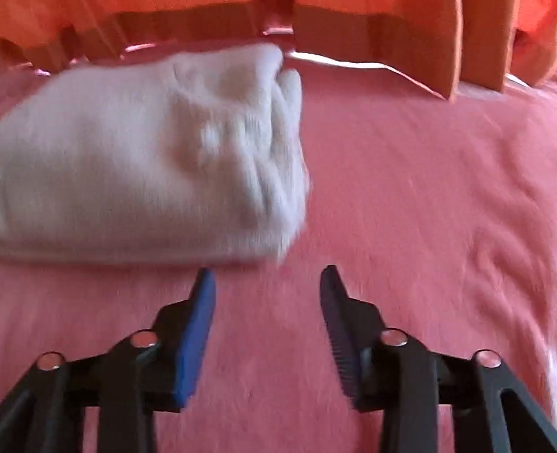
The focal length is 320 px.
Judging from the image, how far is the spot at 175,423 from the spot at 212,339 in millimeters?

46

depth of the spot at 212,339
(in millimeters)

149

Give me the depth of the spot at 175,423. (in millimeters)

120

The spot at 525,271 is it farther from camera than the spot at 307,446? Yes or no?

yes

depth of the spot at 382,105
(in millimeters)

310

